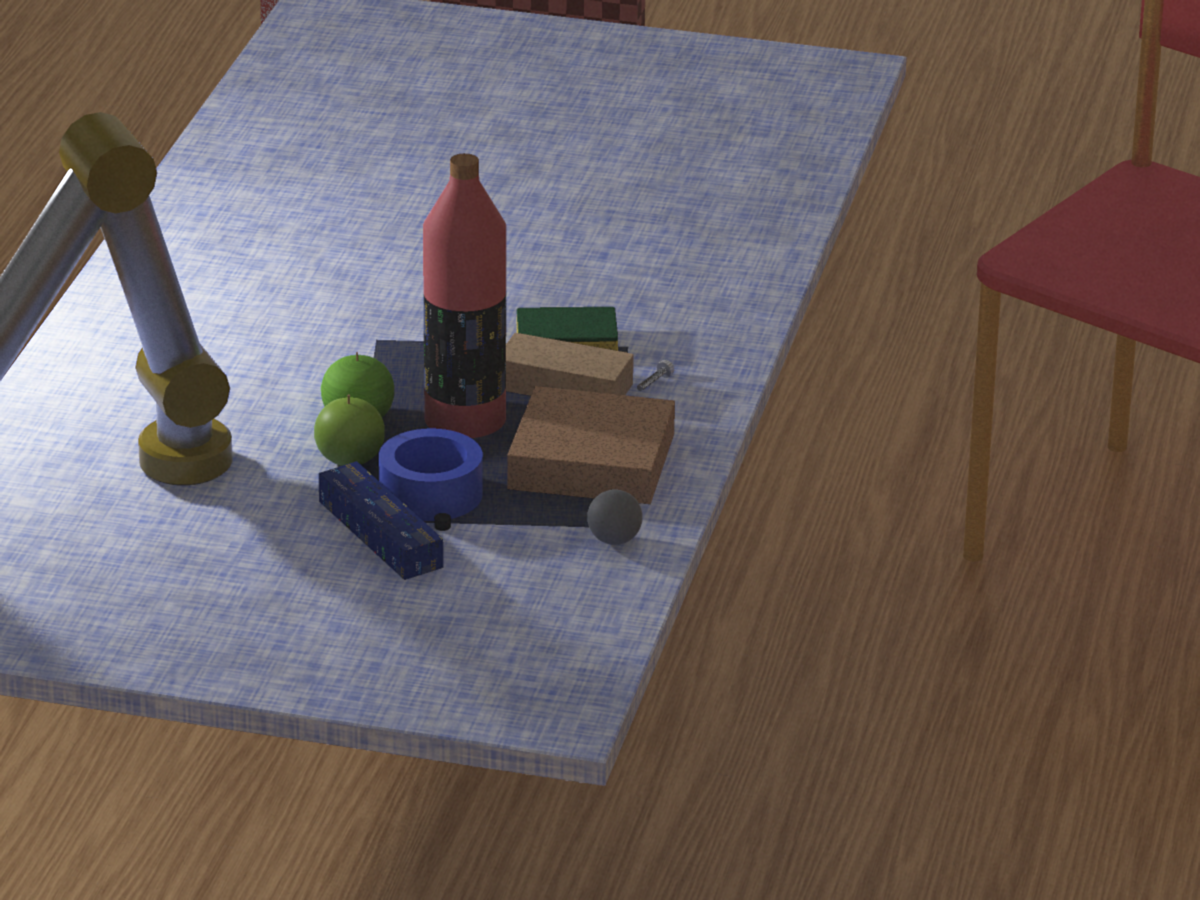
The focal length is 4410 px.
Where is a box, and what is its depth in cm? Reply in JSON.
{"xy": [381, 520], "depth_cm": 449.9}
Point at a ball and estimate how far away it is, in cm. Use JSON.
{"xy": [614, 517], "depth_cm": 449.7}
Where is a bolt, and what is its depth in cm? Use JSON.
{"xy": [662, 371], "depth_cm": 482.2}
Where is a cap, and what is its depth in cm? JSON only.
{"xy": [442, 521], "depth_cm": 454.7}
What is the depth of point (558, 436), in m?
4.64
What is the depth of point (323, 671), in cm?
432.5
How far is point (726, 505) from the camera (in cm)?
622.2
